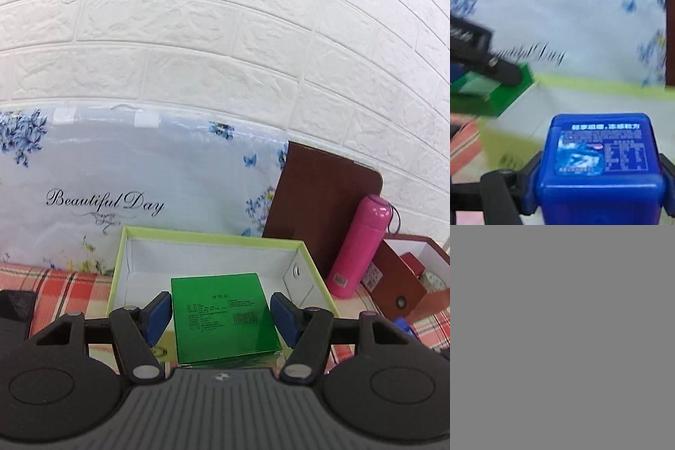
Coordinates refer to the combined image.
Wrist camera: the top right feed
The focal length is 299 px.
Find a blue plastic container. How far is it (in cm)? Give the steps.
Pixel: (599, 175)
Endpoints: (537, 178), (662, 176)
Size in the image = √((662 − 537)² + (178 − 176)²) = 125 px
Real size ≈ 4.5 cm
Distance from the camera = focal length × real size / size in the image = 299 × 4.5 / 125 = 10.8 cm
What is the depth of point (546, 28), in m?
0.461
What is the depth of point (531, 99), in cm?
47.4
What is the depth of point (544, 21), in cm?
45.8
